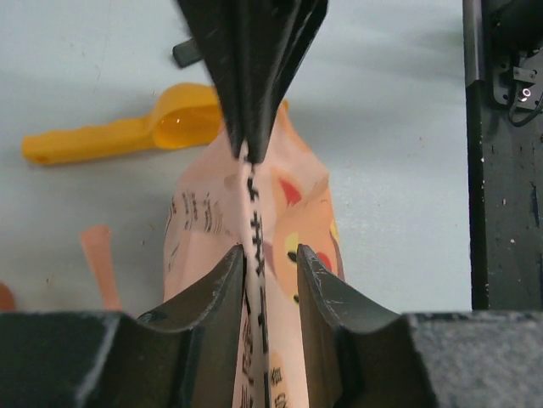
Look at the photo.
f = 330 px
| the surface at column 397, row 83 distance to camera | 36.6 cm. |
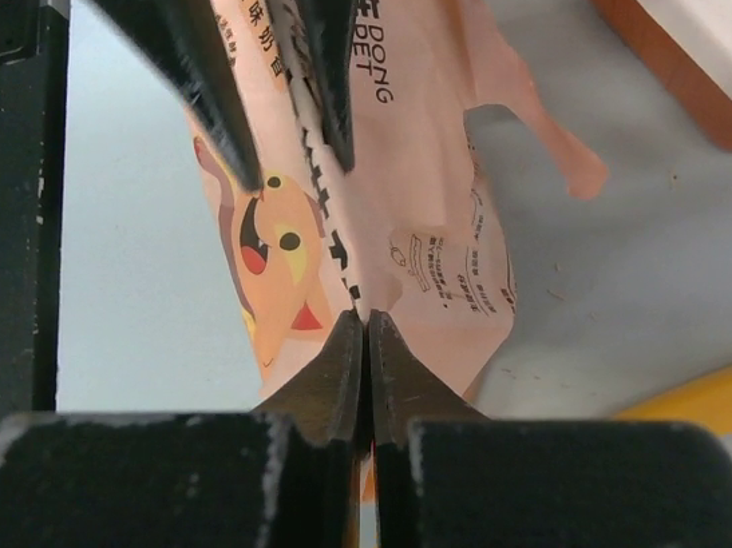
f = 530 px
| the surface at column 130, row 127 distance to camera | 36.6 cm. |
